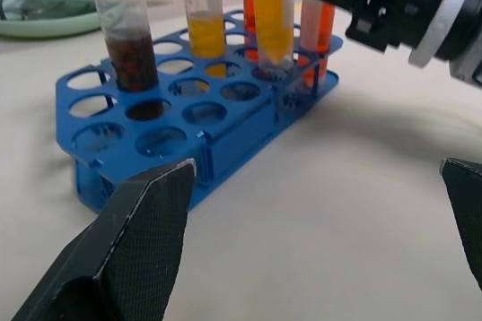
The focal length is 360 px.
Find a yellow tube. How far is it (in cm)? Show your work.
Location: (267, 1)
Opposite edges: (253, 0), (293, 0)
Span in the image = 293 - 253 = 40 px
Real span ~ 2.7 cm
Distance from the camera = focal length * real span / span in the image = 360 * 2.7 / 40 = 24.3 cm
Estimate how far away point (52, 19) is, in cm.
42.9
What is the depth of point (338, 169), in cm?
25.2
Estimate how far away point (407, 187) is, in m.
0.24
